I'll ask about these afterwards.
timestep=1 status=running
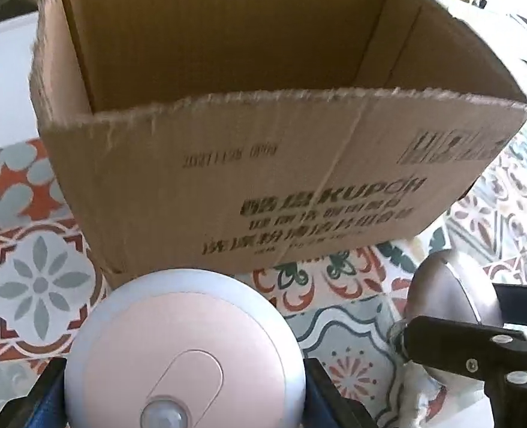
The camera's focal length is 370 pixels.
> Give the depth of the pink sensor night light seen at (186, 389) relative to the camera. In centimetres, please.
Somewhere near 8.4 centimetres.
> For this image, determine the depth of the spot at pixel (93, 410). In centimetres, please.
Looks like 7.9 centimetres.
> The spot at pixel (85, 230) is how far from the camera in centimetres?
Roughly 13.6 centimetres.
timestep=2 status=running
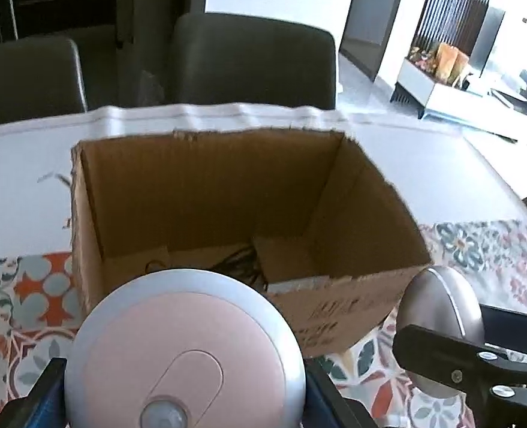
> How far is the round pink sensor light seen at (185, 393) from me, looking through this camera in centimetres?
8.3 centimetres, roughly.
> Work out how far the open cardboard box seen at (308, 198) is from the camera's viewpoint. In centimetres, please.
That's 37.6 centimetres.
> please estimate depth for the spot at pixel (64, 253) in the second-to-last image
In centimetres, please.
Roughly 22.4 centimetres.
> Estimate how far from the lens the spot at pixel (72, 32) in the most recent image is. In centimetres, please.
The camera is 263.9 centimetres from the spot at pixel (72, 32) in the most recent image.
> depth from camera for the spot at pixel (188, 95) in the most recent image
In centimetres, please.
Around 75.6 centimetres.
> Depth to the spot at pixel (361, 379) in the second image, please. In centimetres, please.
Close to 33.2 centimetres.
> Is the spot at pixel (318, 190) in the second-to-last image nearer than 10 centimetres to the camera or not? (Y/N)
N
